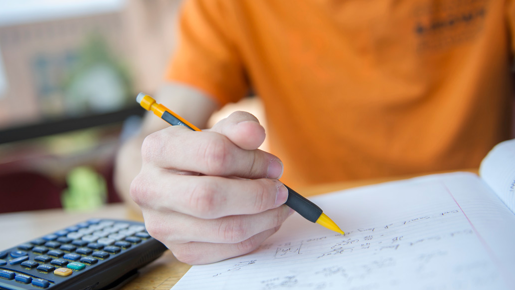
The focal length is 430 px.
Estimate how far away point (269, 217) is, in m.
0.224
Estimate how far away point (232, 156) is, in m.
0.210
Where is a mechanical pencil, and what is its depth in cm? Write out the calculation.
Pixel: (292, 195)
Edge pixels: (138, 96), (343, 233)
Span in the image = sqrt((343 - 138)^2 + (233 - 96)^2) = 247 px
Physical span ≈ 13.2 cm
Depth = focal length * physical span / span in the image = 430 * 13.2 / 247 = 23.0 cm
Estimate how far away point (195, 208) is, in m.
0.209
